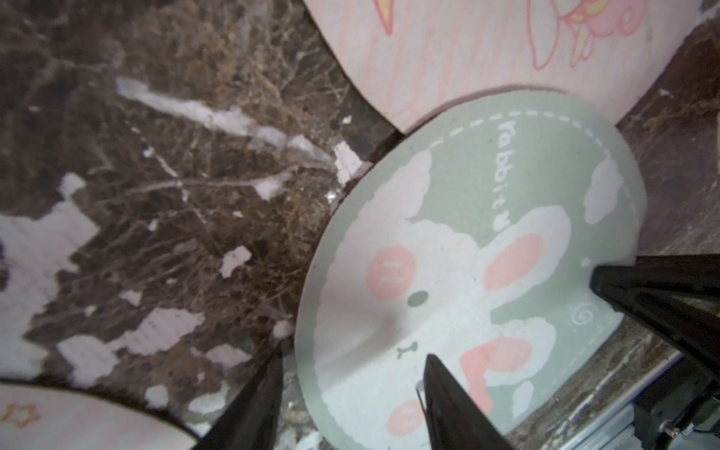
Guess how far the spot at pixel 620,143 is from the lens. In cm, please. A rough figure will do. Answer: 11 cm
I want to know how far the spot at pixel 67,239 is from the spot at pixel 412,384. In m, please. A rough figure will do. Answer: 0.13 m
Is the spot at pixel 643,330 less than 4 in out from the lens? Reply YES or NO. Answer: NO
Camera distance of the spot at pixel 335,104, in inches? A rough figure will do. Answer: 3 in
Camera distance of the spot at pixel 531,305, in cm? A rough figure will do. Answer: 12 cm
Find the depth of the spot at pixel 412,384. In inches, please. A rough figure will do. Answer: 5 in
